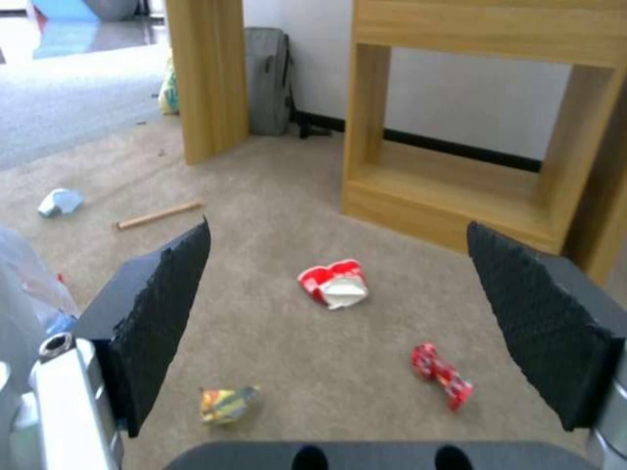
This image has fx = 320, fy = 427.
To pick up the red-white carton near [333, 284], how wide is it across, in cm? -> 13.0 cm or so.
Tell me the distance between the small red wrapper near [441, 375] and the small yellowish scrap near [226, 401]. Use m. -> My estimate is 0.368 m.
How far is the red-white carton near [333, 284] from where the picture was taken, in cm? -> I'd estimate 70.4 cm.
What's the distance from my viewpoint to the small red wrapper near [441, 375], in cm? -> That's 55.1 cm.
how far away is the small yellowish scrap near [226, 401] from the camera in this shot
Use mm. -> The depth is 501 mm.
